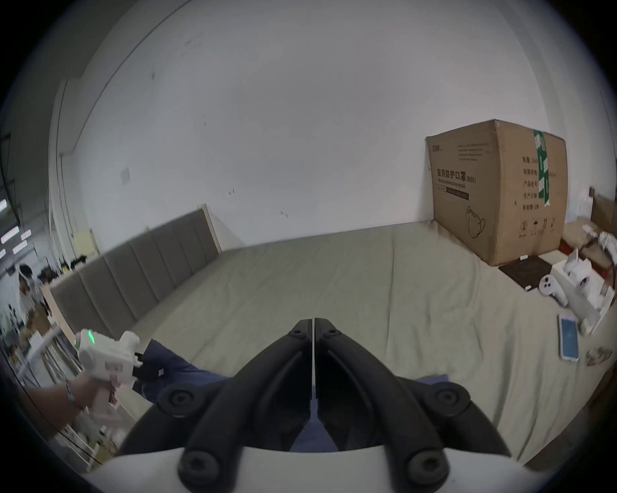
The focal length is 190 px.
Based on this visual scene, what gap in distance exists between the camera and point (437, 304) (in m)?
0.416

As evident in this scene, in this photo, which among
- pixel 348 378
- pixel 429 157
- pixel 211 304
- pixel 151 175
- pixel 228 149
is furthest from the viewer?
pixel 151 175

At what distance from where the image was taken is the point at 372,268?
0.674 meters

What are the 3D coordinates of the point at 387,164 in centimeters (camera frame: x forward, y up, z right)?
(95.4, 46.5, 45.0)

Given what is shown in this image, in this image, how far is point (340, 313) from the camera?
19.68 inches

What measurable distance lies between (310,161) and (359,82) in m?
0.570

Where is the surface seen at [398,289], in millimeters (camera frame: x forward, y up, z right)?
(525, -132, 272)

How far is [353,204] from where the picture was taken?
1085 mm

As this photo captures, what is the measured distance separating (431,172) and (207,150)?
1465 mm

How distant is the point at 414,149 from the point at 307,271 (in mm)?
902

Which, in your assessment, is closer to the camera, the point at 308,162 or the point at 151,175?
the point at 308,162

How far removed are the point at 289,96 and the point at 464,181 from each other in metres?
1.022

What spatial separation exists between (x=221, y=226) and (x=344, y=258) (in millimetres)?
976

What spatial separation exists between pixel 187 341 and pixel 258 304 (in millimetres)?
284

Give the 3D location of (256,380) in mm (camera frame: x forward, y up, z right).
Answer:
(56, -48, -19)

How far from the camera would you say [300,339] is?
0.086 meters

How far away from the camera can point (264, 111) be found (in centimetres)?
94.2

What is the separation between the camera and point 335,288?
0.615 m

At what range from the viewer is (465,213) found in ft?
2.050

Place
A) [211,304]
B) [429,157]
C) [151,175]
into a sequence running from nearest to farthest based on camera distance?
[211,304] < [429,157] < [151,175]

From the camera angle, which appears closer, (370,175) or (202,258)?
(370,175)

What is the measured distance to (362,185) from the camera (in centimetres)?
102.9

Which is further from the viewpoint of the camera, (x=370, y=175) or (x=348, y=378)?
(x=370, y=175)
